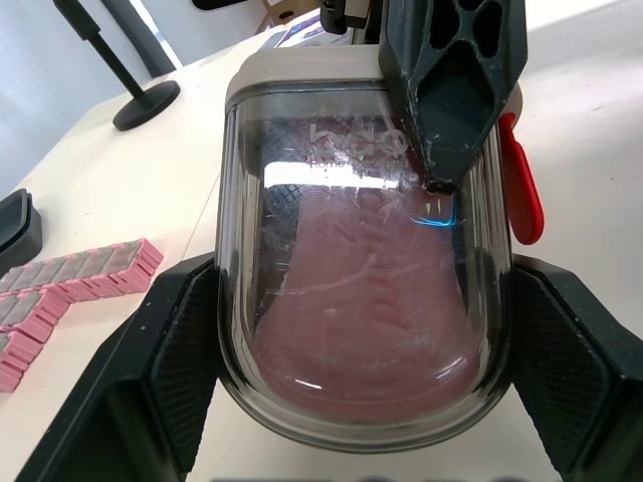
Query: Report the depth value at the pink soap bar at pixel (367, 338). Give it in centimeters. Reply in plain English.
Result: From where the picture was taken, the pink soap bar at pixel (367, 338) is about 7.8cm away.
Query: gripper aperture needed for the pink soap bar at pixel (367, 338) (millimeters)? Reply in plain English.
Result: From the image, the width of the pink soap bar at pixel (367, 338) is estimated at 39mm.
